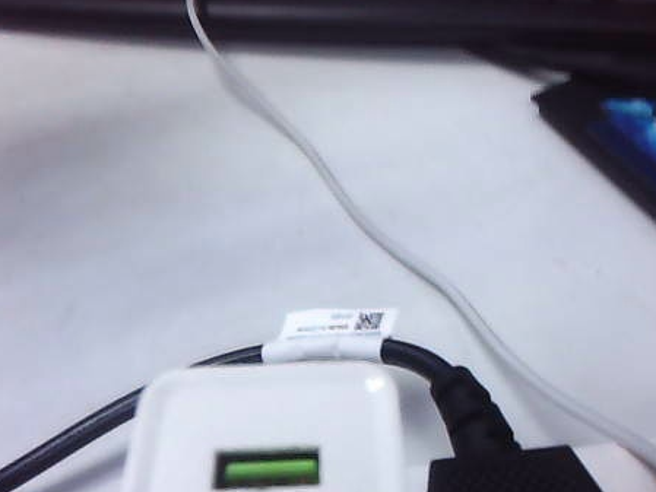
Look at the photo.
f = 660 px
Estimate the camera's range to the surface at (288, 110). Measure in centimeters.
about 30.7 cm
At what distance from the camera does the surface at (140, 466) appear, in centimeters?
about 7.8 cm
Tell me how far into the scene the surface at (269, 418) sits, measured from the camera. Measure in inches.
about 3.2 in
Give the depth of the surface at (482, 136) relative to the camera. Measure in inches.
about 11.2 in
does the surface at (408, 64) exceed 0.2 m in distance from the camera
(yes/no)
yes
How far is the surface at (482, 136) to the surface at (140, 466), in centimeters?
about 23.7 cm
